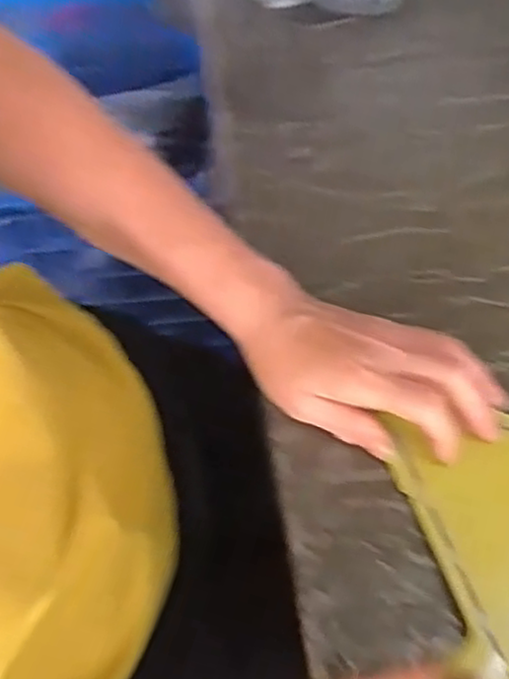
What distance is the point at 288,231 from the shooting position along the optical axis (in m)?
0.488

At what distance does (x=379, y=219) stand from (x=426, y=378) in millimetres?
160

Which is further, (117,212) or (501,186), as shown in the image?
(501,186)

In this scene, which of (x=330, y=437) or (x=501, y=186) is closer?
(x=330, y=437)

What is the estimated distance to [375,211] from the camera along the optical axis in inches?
19.76

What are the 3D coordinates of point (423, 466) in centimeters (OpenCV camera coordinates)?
(9.6, 7.2, 38.9)

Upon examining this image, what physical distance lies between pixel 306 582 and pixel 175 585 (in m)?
0.098

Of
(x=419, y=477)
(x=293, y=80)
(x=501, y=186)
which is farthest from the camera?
(x=293, y=80)

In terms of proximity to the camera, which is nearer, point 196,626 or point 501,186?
point 196,626

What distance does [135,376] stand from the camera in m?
0.467

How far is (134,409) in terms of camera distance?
444mm

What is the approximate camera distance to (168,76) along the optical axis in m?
1.101

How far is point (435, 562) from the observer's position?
362 millimetres

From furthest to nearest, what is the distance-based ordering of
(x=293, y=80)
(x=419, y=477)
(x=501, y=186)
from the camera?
(x=293, y=80), (x=501, y=186), (x=419, y=477)

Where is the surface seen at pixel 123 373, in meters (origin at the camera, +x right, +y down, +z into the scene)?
(-0.081, 0.024, 0.464)

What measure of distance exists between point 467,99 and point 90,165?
31.5 cm

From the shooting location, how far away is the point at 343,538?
0.370m

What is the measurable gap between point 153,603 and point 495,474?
20.5 cm

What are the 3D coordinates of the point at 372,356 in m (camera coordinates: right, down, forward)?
(0.065, 0.011, 0.383)

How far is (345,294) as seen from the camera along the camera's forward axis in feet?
1.510

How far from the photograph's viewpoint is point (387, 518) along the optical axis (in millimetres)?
377

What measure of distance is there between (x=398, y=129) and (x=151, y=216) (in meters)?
0.234

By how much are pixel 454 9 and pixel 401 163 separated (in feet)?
0.602
